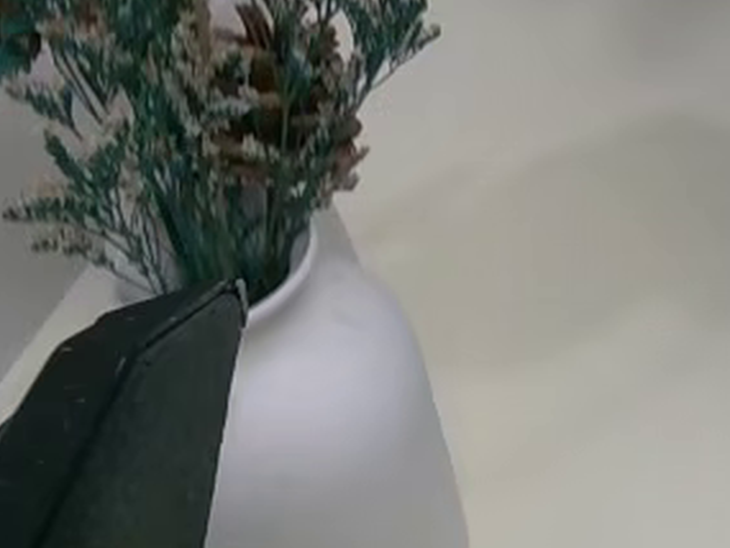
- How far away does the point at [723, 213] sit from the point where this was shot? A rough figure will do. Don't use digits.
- Thirty-eight centimetres.
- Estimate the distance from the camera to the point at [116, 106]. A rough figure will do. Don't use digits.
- Nineteen centimetres.
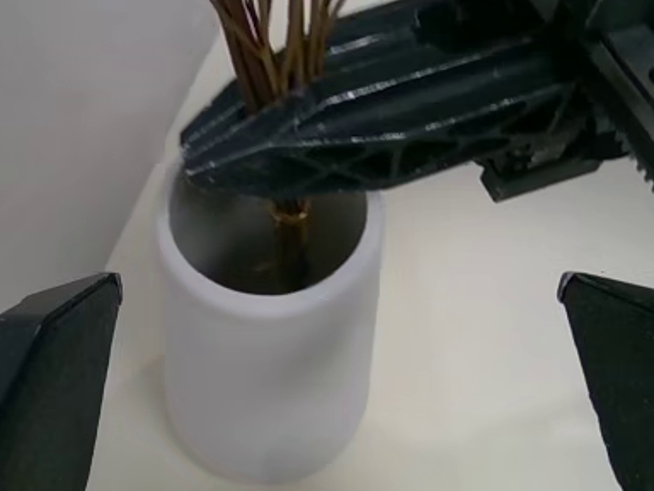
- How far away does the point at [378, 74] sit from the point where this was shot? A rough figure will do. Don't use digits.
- Thirteen centimetres.
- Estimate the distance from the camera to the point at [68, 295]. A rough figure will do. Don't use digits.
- Eight centimetres.
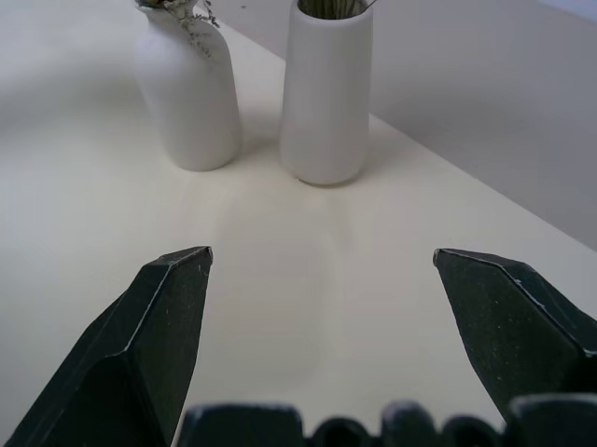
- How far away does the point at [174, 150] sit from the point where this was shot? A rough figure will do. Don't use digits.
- Thirty-three centimetres.
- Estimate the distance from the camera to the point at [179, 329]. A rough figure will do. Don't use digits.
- Eight centimetres.
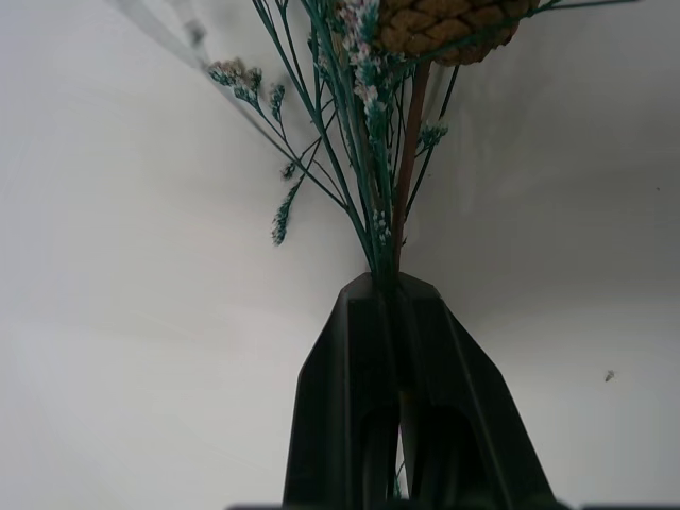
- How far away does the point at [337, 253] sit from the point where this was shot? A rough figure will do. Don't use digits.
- Eleven centimetres.
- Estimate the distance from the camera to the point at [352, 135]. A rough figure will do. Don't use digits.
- Nine centimetres.
